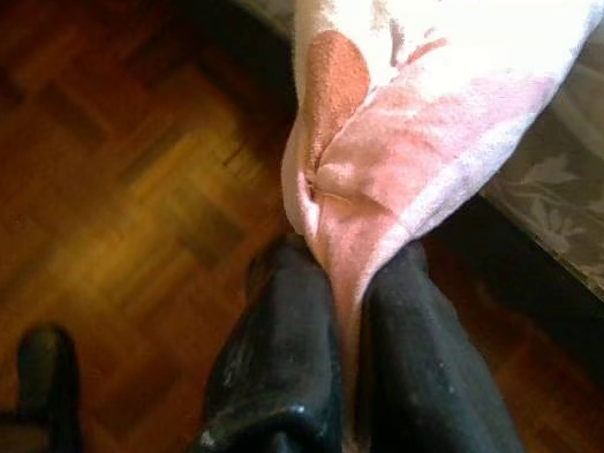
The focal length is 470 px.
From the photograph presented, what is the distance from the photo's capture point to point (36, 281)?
693 mm

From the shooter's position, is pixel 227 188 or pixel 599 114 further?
pixel 227 188

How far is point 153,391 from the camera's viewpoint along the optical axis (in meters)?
0.671

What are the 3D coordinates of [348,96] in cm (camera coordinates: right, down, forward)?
(0.9, -2.5, 9.0)

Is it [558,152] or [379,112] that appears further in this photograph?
[558,152]

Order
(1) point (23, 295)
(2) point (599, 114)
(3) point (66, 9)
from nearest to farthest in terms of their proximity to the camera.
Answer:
(2) point (599, 114) < (1) point (23, 295) < (3) point (66, 9)

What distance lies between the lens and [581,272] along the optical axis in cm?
48.4

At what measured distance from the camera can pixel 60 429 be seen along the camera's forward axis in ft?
2.038

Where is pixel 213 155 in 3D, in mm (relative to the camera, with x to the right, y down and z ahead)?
(-138, -111, 725)

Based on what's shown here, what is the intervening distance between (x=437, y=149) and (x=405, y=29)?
0.031 metres

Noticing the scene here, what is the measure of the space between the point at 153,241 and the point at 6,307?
0.752 ft

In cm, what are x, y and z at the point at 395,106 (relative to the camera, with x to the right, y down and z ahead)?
(1.8, -2.3, 8.7)

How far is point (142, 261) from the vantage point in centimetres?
70.0

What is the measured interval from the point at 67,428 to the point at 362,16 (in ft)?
2.308

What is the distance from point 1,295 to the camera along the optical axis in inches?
27.13

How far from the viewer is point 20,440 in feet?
1.882

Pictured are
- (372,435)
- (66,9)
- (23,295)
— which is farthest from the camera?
(66,9)

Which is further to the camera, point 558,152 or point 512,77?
point 558,152

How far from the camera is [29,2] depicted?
0.856 metres

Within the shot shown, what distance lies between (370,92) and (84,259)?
2.298ft

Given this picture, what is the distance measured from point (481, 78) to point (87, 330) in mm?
711

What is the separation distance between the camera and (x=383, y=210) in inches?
2.94

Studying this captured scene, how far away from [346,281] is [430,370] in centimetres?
1.9
